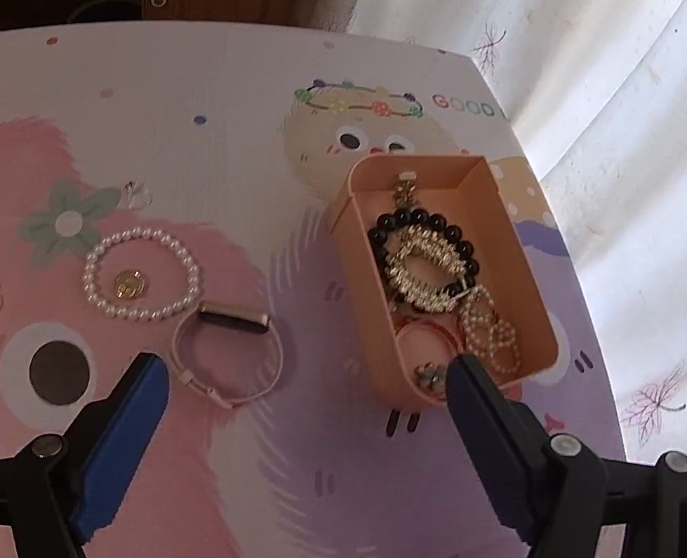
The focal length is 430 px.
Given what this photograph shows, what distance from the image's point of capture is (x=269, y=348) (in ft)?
0.89

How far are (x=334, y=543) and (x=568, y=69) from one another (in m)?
0.47

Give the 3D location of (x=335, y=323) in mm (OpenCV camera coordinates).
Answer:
(-5, 30, 291)

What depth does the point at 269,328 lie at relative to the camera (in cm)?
25.7

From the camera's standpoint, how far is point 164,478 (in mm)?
217

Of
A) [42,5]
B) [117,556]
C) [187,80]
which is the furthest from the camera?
[42,5]

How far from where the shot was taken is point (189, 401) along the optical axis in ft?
0.79

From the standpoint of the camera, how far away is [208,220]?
292mm

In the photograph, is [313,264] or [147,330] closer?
[147,330]

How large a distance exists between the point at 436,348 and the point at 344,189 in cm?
12.9

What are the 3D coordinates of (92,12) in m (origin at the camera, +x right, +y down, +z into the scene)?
(-0.658, -0.694, 0.831)

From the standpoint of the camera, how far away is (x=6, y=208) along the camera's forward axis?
24.2cm

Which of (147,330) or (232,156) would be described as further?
(232,156)

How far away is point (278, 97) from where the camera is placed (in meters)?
0.36

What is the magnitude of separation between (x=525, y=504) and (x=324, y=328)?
223mm

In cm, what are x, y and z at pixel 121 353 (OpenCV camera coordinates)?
(-13.5, 4.9, 23.8)

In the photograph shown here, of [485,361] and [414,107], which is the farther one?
[414,107]

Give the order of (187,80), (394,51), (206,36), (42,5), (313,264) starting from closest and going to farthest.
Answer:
1. (313,264)
2. (187,80)
3. (206,36)
4. (394,51)
5. (42,5)

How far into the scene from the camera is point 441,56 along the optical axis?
476mm

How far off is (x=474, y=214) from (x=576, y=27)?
0.767 ft

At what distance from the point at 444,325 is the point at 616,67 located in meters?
0.30

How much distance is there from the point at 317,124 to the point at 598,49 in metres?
0.30

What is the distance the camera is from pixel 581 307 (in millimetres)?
371
